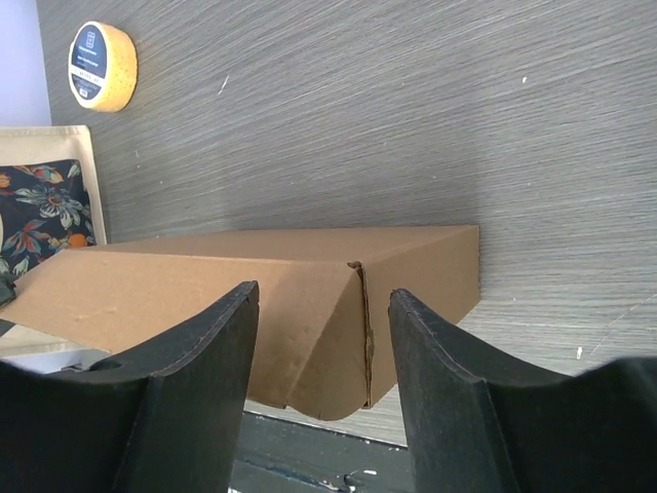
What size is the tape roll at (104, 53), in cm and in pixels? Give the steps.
Real size ≈ 10.7 cm
Edge pixels: (98, 110), (107, 25)
Size in the image = √((107 − 98)² + (110 − 25)²) = 85 px
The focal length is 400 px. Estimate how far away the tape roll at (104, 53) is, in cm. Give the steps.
Depth = focal length × real size / size in the image = 400 × 10.7 / 85 = 50.4 cm
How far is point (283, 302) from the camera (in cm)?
15.3
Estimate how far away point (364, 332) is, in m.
0.155
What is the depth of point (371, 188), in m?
0.354
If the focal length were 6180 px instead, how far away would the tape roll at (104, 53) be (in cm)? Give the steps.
Depth = focal length × real size / size in the image = 6180 × 10.7 / 85 = 778.0 cm
